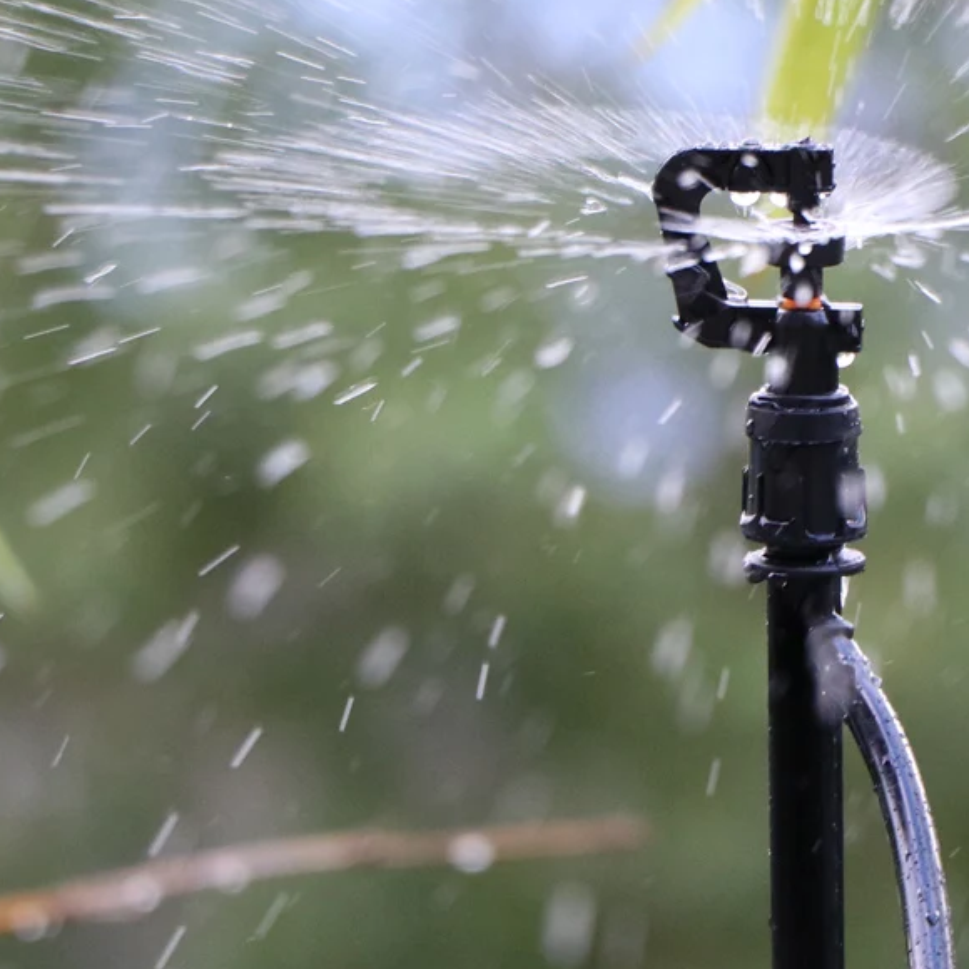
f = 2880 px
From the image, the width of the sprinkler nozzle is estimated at 27 millimetres.
